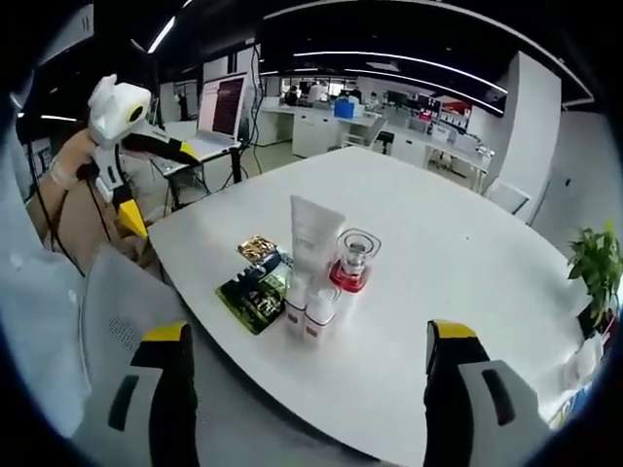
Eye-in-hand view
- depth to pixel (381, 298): 0.32 m
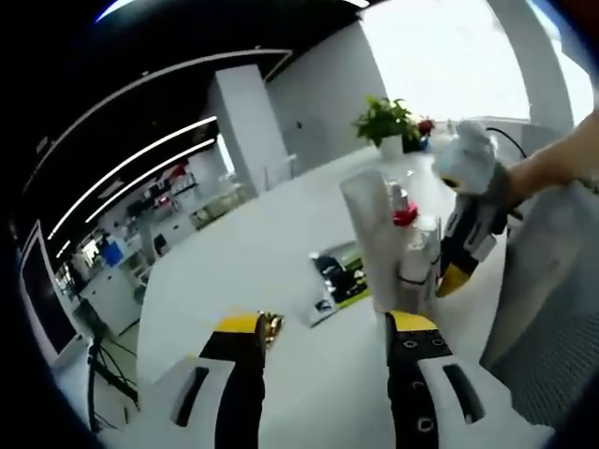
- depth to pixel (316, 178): 1.07 m
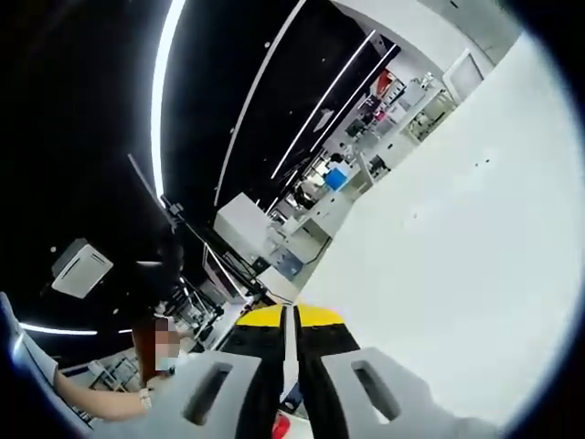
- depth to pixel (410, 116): 1.68 m
